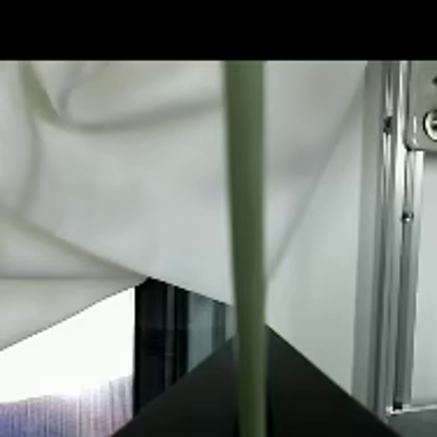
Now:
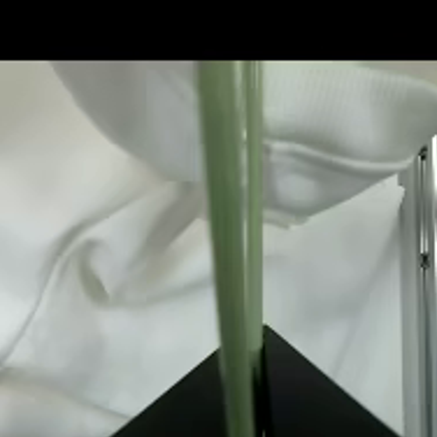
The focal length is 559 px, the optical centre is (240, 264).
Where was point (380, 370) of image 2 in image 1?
[336, 234]
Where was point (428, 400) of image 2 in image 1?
[382, 265]
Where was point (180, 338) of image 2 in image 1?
[129, 177]
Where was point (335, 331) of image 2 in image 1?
[293, 191]
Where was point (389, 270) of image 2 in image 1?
[351, 133]
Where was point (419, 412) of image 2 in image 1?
[372, 276]
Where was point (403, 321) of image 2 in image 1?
[362, 186]
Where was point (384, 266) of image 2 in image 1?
[346, 128]
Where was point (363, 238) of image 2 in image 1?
[326, 96]
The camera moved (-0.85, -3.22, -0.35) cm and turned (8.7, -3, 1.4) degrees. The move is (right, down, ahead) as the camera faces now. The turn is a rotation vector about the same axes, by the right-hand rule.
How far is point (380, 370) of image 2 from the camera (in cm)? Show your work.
Match in image 1: (336, 234)
Lens distortion: small
With the camera's turn undone = (336, 234) rotated by (-8.7, 3, -1.4) degrees = (367, 316)
Disparity in y = 316 − 370 = -54 px
Pixels from centre = 316 − 264 = 52 px
Depth = (focal length × move down − pixels from centre × move ahead) / disparity = (559 × (-3.22) − 52 × (-0.35)) / (-54) = (-1799.98 − (-18.2)) / (-54) = -1781.78 / (-54) = 33.0 cm
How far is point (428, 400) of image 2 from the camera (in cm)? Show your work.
Match in image 1: (382, 265)
Lens distortion: small
With the camera's turn undone = (382, 265) rotated by (-8.7, 3, -1.4) degrees = (417, 347)
Disparity in y = 347 − 400 = -53 px
Pixels from centre = 347 − 264 = 83 px
Depth = (focal length × move down − pixels from centre × move ahead) / disparity = (559 × (-3.22) − 83 × (-0.35)) / (-53) = (-1799.98 − (-29.05)) / (-53) = -1770.93 / (-53) = 33.4 cm
